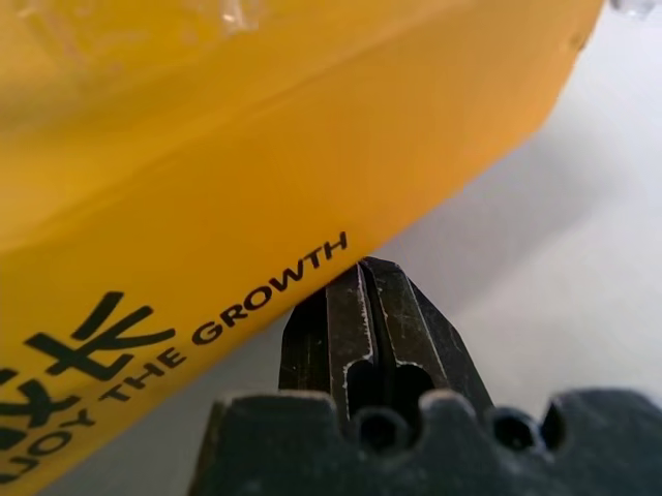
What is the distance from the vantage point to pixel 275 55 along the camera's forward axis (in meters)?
0.057

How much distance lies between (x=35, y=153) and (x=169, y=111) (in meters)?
0.017

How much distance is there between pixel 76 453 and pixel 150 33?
6.8 centimetres

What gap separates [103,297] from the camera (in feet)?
0.190

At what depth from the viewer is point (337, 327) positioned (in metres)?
0.065

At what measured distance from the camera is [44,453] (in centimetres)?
6.5

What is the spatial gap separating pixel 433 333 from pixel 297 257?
0.025 metres

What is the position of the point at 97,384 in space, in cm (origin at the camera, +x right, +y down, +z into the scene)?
(-3.5, 2.1, 6.2)

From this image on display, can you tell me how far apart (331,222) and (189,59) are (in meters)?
0.031

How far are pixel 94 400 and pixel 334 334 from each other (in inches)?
1.53

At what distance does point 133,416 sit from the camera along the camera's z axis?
71 millimetres

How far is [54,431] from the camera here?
0.063 meters

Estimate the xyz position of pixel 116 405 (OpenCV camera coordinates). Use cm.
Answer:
(-3.4, 2.6, 6.6)

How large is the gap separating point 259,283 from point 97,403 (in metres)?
0.032

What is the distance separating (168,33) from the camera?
0.054 meters

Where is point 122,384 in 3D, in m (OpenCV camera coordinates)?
(-0.032, 0.022, 0.064)

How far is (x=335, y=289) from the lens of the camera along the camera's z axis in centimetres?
7.2

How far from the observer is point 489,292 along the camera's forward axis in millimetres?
106
